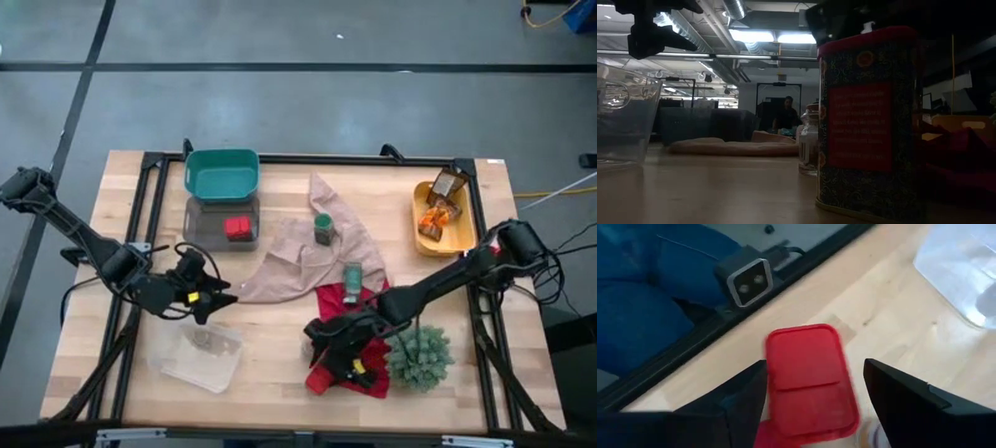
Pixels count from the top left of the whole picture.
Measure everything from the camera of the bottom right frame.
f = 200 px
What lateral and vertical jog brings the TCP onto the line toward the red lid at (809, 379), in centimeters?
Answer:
Left: 0.3 cm, down: 0.4 cm.
